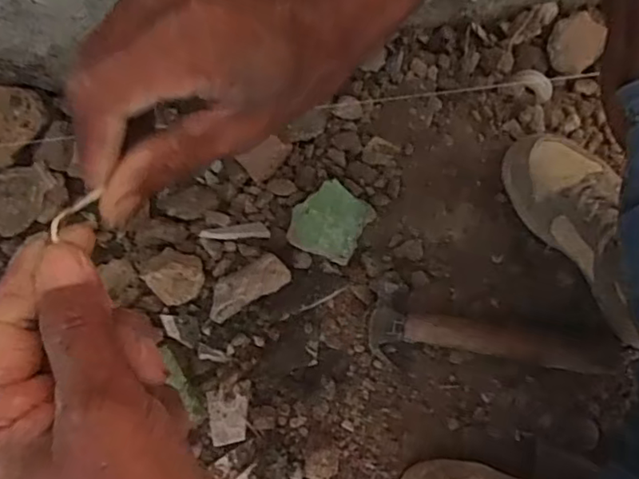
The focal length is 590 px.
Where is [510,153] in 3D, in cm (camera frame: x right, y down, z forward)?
(21.4, -9.6, 66.6)

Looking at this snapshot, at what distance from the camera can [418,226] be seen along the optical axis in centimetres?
66.4

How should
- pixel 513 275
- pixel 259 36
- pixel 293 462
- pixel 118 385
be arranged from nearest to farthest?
1. pixel 118 385
2. pixel 259 36
3. pixel 293 462
4. pixel 513 275

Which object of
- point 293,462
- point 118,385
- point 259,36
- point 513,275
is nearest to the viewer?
point 118,385

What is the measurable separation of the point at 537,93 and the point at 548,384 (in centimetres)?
33.9

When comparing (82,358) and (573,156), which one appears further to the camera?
(573,156)

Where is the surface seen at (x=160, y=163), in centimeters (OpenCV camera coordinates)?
(-5.8, -2.8, 21.3)

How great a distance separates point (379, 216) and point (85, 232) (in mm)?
481

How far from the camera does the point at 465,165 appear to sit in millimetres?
688

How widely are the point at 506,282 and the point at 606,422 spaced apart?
17.6cm

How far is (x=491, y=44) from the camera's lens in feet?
2.34

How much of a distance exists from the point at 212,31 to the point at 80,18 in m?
0.43

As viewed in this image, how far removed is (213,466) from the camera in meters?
0.59

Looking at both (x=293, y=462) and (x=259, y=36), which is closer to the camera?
(x=259, y=36)

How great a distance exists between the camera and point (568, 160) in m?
0.64

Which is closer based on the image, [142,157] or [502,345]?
[142,157]

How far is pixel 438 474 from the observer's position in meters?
0.58

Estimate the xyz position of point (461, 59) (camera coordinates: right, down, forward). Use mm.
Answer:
(168, -214, 701)

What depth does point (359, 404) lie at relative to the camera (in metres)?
0.62

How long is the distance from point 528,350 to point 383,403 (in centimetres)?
16.3

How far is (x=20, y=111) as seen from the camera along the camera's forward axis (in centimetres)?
65.8

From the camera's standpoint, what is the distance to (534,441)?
0.62 m

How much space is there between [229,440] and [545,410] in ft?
1.09
